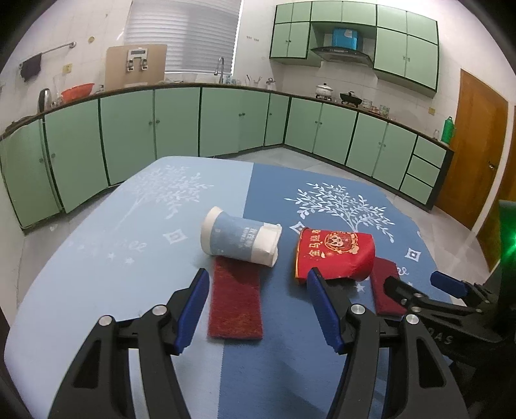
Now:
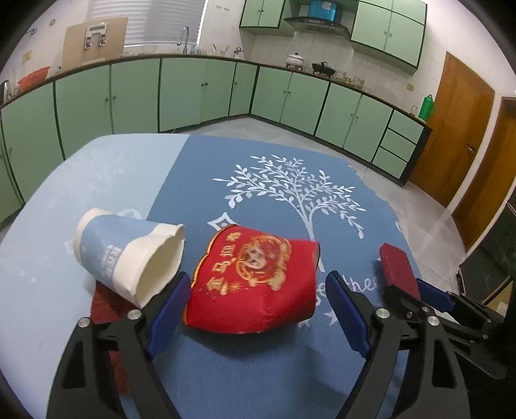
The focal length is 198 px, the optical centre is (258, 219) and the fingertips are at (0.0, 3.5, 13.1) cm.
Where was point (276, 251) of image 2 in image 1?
[348, 237]
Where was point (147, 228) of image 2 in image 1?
[259, 223]
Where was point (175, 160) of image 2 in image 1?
[249, 182]
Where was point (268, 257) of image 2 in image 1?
[344, 240]
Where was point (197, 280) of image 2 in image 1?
[300, 252]
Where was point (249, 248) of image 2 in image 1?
[331, 236]
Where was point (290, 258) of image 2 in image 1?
[358, 240]
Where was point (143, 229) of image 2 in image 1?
[257, 223]
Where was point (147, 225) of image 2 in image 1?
[256, 222]
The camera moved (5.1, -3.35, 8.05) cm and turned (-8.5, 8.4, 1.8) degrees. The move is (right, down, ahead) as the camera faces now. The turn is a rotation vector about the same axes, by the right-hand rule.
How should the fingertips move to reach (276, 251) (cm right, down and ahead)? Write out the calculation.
Match in image 1: (348, 237)
Lens distortion: small
Without the rotation = (348, 237) rotated by (8.5, -8.4, -1.8) degrees = (315, 205)
Disparity in y = 205 - 251 = -46 px
Pixels from centre = 205 - 219 = -14 px
Depth = (focal length * move down - pixels from centre * move ahead) / disparity = (198 * (-3.35) - (-14) * 8.05) / (-46) = (-663.3 - (-112.7)) / (-46) = -550.6 / (-46) = 12.0 cm
Right of the camera = (x - centre x) * depth / focal length = (276 - 258) * 12.0 / 198 = 1.1 cm
Down from the camera = (y - centre y) * depth / focal length = (251 - 219) * 12.0 / 198 = 1.9 cm
Offset = (right, down, depth) - fingertips = (1.1, 1.9, 12.0) - (0.0, 3.5, 13.1) = (1.1, -1.6, -1.1) cm
Between the fingers? maybe
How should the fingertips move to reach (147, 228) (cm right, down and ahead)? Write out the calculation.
Match in image 1: (259, 223)
Lens distortion: too large to triangulate
Depth by eye ≈ 12.5 cm
Right of the camera ≈ -7.9 cm
Down from the camera ≈ 0.6 cm
Offset = (right, down, depth) - fingertips = (-7.9, 0.6, 12.5) - (0.0, 3.5, 13.1) = (-7.9, -2.9, -0.6) cm
Between the fingers? no
